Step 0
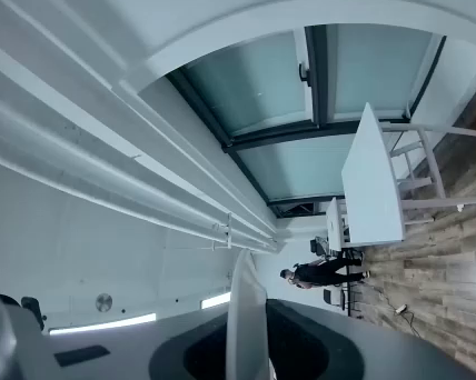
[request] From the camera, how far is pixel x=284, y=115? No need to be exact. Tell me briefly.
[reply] Pixel x=284, y=115 has a depth from the camera of 1.3 metres.
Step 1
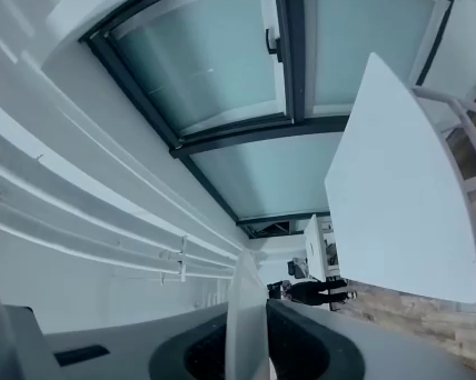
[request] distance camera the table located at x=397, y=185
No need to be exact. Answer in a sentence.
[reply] The camera sees the table located at x=397, y=185 at a depth of 0.3 metres.
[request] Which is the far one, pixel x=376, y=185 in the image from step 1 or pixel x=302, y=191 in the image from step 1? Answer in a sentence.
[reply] Of pixel x=376, y=185 in the image from step 1 and pixel x=302, y=191 in the image from step 1, the more distant from the viewpoint is pixel x=302, y=191 in the image from step 1.
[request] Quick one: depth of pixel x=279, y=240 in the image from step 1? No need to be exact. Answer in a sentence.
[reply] Pixel x=279, y=240 in the image from step 1 has a depth from the camera of 3.1 metres.
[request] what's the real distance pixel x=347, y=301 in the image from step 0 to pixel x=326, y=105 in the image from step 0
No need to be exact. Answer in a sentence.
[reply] Between pixel x=347, y=301 in the image from step 0 and pixel x=326, y=105 in the image from step 0, the distance is 3.8 metres.
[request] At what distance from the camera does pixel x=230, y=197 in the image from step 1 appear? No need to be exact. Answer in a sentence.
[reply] The camera's distance to pixel x=230, y=197 in the image from step 1 comes out to 2.0 metres.
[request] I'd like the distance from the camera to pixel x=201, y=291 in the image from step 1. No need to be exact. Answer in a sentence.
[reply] From where the picture was taken, pixel x=201, y=291 in the image from step 1 is about 3.4 metres away.
